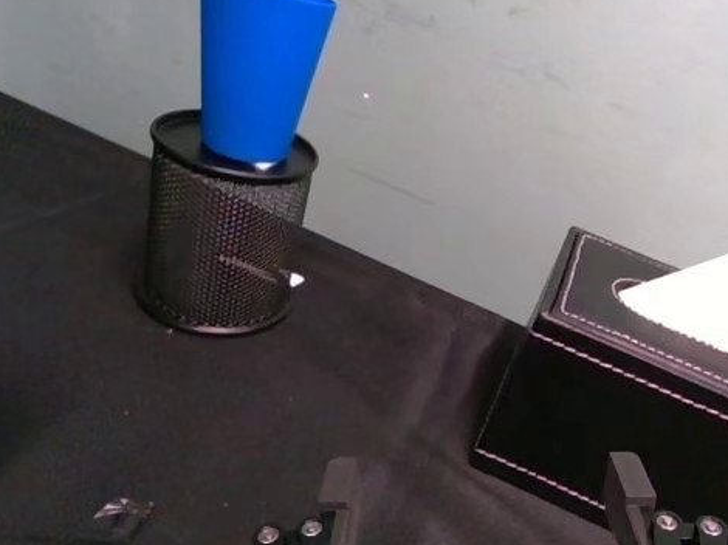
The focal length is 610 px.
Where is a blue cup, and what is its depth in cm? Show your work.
Pixel: (265, 25)
Opposite edges: (202, 52), (308, 85)
Apparent size = √((308 - 202)² + (85 - 52)²) = 111 px
Physical size ≈ 5.0 cm
Distance = focal length · physical size / apparent size = 610 · 5.0 / 111 = 27.5 cm
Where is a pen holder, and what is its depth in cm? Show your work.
Pixel: (225, 219)
Opposite edges: (149, 212), (296, 241)
Apparent size = √((296 - 149)² + (241 - 212)²) = 150 px
Physical size ≈ 7.5 cm
Distance = focal length · physical size / apparent size = 610 · 7.5 / 150 = 30.5 cm
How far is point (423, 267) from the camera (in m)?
0.759
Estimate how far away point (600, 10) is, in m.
0.584
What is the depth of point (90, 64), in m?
0.819
